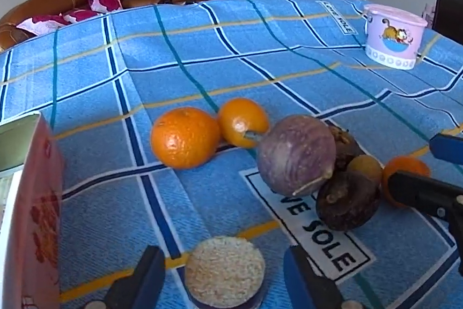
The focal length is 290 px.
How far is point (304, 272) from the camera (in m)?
0.092
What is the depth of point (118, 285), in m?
0.084
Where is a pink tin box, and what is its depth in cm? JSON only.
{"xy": [393, 31], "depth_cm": 31.4}
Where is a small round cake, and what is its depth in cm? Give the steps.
Position in the image: (224, 270)
Edges: (185, 278), (262, 284)
Apparent span = sqrt((262 - 185)^2 + (284 - 278)^2) = 77 px
True span ≈ 3.1 cm
Distance = focal length * true span / apparent span = 290 * 3.1 / 77 = 11.7 cm
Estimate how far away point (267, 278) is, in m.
0.136
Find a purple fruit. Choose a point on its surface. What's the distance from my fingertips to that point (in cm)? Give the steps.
Where the fingertips would meet: at (222, 254), depth ≈ 13.1 cm
Purple fruit: at (297, 150), depth ≈ 14.6 cm
Ahead = object depth - fingertip depth = 14.6 - 13.1 = 1.5 cm
Right of the fingertips ≈ 3.9 cm
Down from the fingertips ≈ -5.0 cm
Straight-line distance = sqrt(ahead^2 + right^2 + down^2) = sqrt(1.5^2 + 3.9^2 + (-5.0)^2) = 6.5 cm
